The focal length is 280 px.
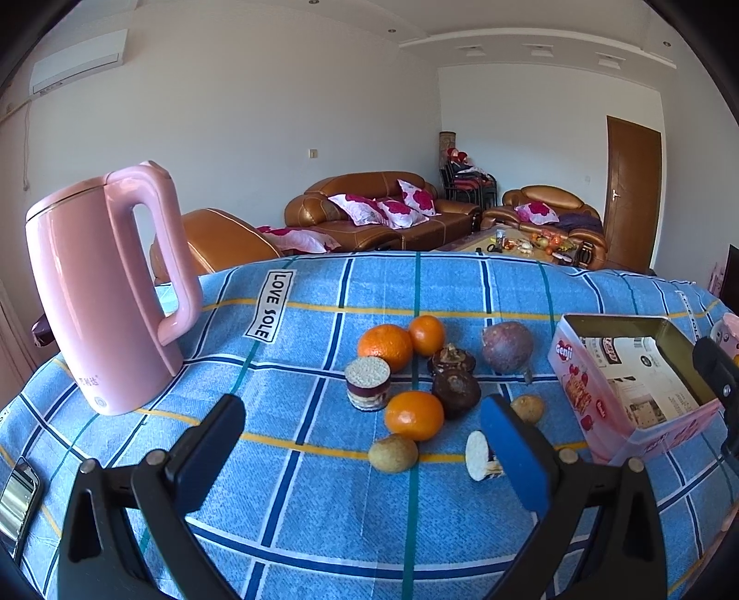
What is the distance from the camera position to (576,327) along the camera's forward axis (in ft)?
0.75

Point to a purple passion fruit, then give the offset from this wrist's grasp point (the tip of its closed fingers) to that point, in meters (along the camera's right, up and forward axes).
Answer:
[506, 346], offset (0.120, 0.009, 0.080)

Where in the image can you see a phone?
(18, 503)

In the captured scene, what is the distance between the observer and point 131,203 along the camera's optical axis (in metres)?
0.17

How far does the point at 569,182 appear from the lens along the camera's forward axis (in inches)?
109.30

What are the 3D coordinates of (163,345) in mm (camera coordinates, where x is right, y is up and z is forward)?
(-197, -30, 231)

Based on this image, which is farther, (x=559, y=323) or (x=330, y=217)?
(x=330, y=217)

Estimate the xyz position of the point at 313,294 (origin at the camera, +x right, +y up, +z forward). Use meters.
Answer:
(-0.052, 0.024, 0.308)

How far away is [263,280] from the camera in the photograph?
12.61 inches

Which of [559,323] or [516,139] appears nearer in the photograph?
[559,323]

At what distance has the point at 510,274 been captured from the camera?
0.29 m

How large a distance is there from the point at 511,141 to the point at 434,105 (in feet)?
4.28

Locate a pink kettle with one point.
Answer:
(106, 295)

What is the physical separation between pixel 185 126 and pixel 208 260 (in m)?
1.54

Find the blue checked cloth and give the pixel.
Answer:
(295,507)

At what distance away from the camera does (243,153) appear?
1.87 m

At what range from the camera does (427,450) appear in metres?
0.17

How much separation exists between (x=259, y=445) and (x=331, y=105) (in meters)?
3.04

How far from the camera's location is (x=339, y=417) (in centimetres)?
20.4

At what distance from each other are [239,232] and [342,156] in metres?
2.11
